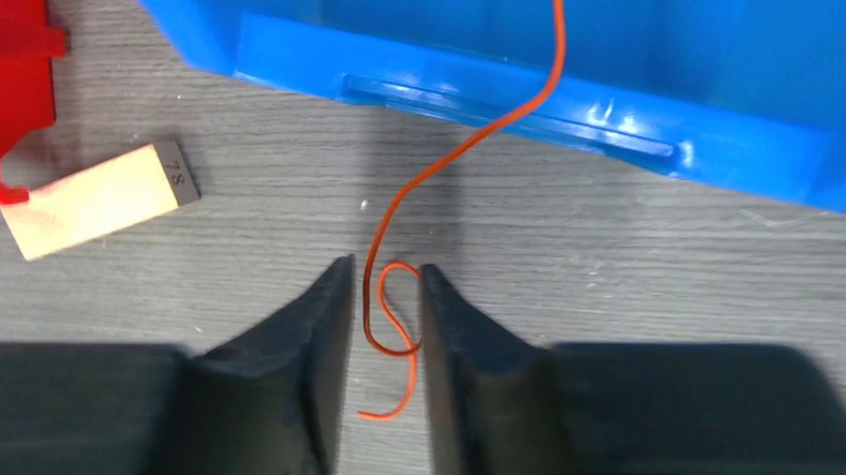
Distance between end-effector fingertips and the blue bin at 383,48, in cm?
7.2 cm

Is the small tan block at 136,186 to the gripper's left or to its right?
left

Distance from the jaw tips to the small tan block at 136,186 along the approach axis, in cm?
3.2 cm

